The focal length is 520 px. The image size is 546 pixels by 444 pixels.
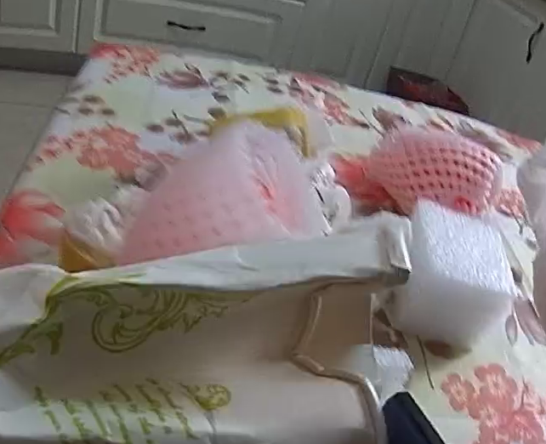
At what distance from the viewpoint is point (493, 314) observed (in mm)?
279

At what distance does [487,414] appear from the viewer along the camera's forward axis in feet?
0.881

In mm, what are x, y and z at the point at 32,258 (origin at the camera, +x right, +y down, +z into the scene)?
(-133, 19, 270)

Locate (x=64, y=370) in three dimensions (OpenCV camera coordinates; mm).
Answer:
(-39, 28, 90)

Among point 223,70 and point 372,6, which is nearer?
point 223,70

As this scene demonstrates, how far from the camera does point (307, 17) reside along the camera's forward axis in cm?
167.0

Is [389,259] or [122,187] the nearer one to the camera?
[389,259]

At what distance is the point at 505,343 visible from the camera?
318 millimetres

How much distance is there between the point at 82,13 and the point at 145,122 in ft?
4.677

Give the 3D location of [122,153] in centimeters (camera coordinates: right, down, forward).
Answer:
(-10.8, -5.1, 36.6)

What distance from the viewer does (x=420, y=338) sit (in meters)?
0.300

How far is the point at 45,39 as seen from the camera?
1.615 m

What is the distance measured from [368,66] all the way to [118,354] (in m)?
1.835

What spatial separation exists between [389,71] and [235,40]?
1.768 ft

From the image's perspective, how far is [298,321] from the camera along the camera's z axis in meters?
0.108

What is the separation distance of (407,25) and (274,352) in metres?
1.815

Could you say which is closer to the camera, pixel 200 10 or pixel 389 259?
pixel 389 259

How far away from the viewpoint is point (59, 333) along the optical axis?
0.087m

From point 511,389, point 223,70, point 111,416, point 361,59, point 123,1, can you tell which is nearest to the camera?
point 111,416

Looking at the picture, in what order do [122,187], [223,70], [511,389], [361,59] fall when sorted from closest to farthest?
[511,389]
[122,187]
[223,70]
[361,59]

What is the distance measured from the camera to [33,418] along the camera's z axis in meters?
0.081

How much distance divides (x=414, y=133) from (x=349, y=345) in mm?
298

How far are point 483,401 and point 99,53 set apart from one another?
459 mm
